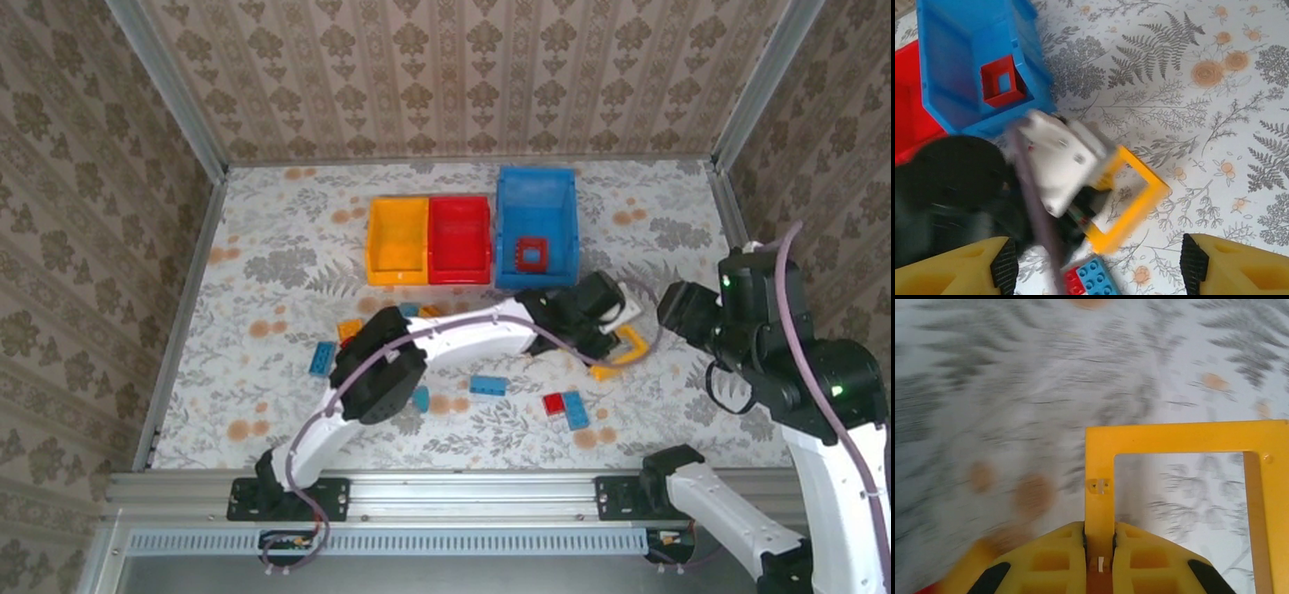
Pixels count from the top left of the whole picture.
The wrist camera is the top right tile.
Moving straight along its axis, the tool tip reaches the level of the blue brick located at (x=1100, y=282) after 191 mm.
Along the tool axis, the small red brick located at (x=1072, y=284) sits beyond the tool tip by 202 mm.
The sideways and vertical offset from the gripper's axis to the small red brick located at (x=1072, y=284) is 27 mm to the left and 268 mm down.
